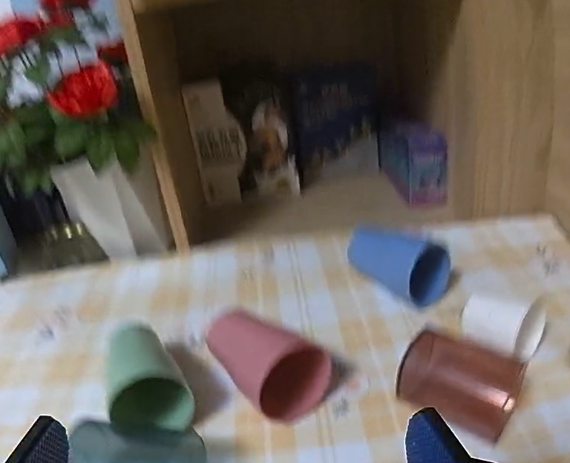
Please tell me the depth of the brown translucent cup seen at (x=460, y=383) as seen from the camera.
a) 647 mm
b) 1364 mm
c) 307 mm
c

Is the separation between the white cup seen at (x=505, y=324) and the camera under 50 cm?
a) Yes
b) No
a

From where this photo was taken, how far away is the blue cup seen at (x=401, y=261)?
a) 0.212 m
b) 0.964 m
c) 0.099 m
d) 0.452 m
d

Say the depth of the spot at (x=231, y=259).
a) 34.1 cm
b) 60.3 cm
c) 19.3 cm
b

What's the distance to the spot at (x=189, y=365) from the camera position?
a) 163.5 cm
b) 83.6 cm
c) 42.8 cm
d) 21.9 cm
c

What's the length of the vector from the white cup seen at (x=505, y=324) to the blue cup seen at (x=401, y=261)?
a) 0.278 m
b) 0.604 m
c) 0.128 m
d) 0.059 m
c

